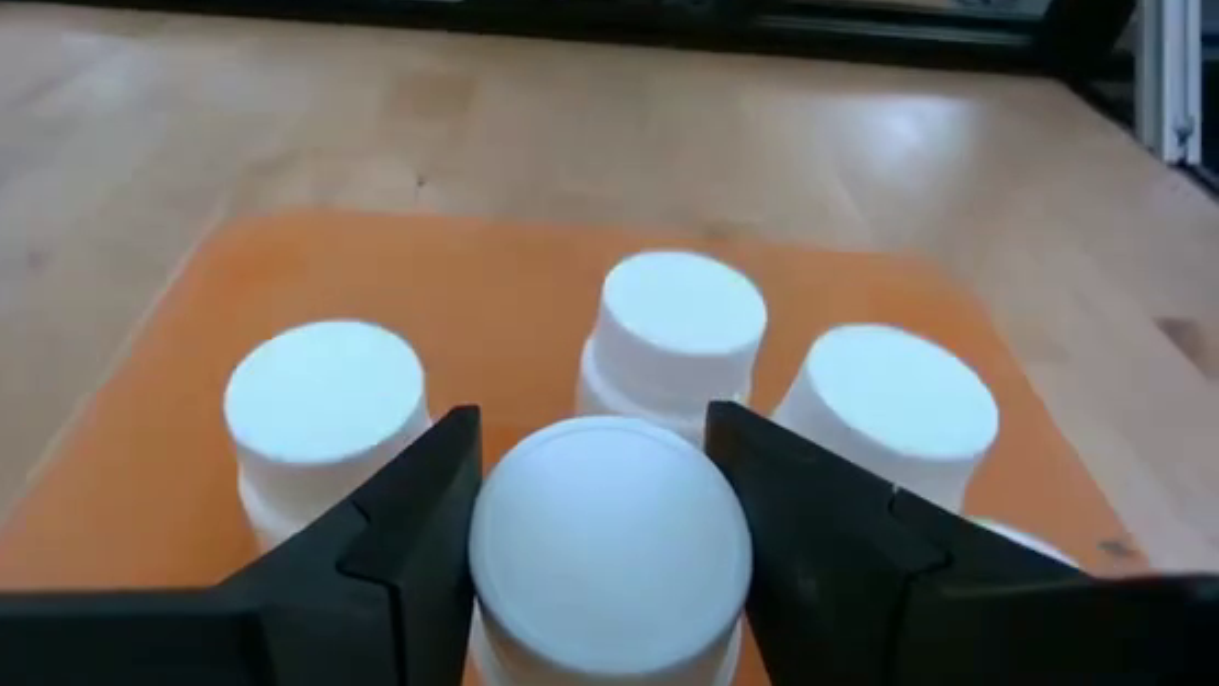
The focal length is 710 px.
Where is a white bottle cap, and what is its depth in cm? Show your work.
Location: (608, 535)
Endpoints: (469, 542), (750, 557)
Size in the image = sqrt((750 - 469)**2 + (557 - 542)**2) = 281 px
Actual size ~ 3.3 cm
Depth = focal length * actual size / size in the image = 710 * 3.3 / 281 = 8.3 cm
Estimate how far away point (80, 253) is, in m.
0.265
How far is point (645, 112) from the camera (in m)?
0.378
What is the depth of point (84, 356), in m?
0.225
